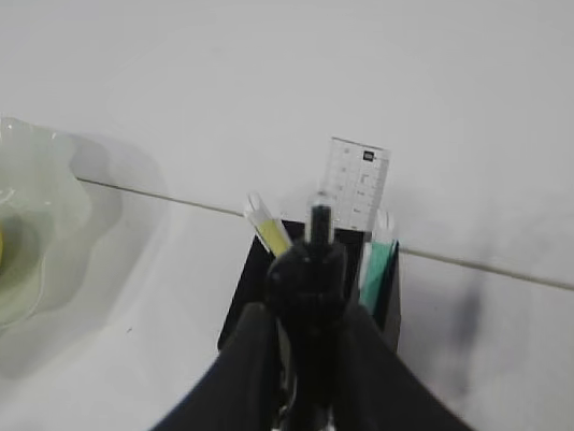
* **measured depth of the spot at pixel (x=152, y=123):** 49.5 cm
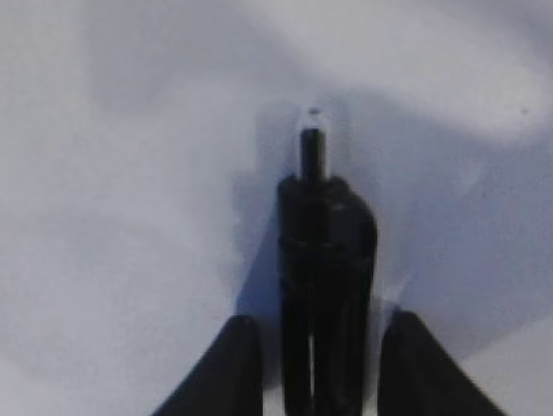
* **measured depth of the spot at pixel (x=471, y=319):** 11.7 cm
